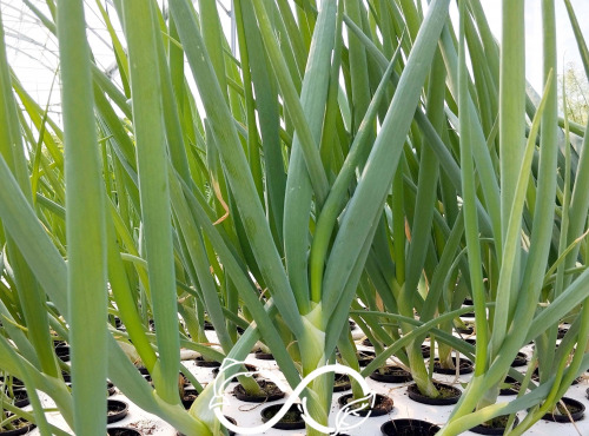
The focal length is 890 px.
Q: The black plastic pot at (x=439, y=401), length end to end, in cm? Round it. Write numbers in words.
A: Five centimetres
Q: Along the viewing direction, how far away is the black plastic pot at (x=439, y=401), in cm? Round it. Write numbers in words.
A: Eighty-four centimetres
